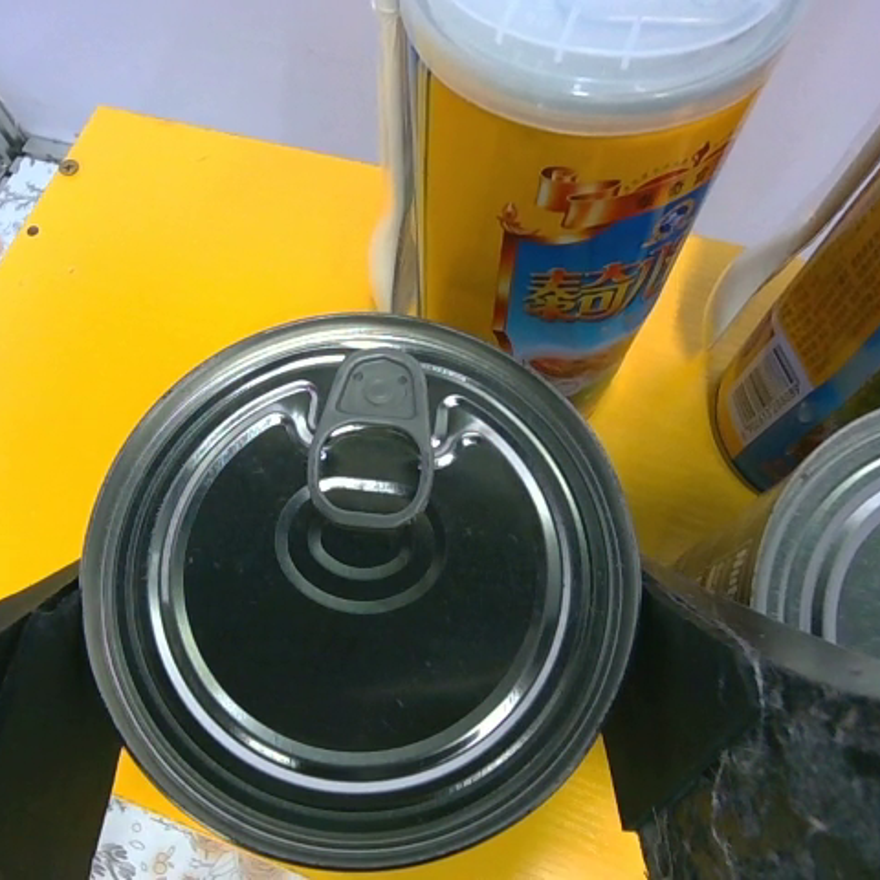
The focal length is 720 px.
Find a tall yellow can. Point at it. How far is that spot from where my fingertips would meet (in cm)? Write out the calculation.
Where the fingertips would meet: at (364, 538), depth ≈ 14.9 cm
Tall yellow can: at (558, 132), depth ≈ 11.2 cm
Ahead = object depth - fingertip depth = 11.2 - 14.9 = -3.7 cm
Right of the fingertips ≈ 3.1 cm
Down from the fingertips ≈ -6.8 cm
Distance = √(ahead² + right² + down²) = √((-3.7)² + 3.1² + (-6.8)²) = 8.3 cm
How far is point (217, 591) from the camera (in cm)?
10.5
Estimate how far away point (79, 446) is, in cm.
24.6
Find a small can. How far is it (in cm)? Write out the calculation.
Pixel: (358, 569)
Opposite edges: (243, 843), (473, 339)
Size in pixels = √((473 - 243)² + (843 - 339)²) = 554 px
Physical size ≈ 8.0 cm
Depth = focal length · physical size / size in pixels = 720 · 8.0 / 554 = 10.4 cm
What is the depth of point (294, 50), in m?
0.56
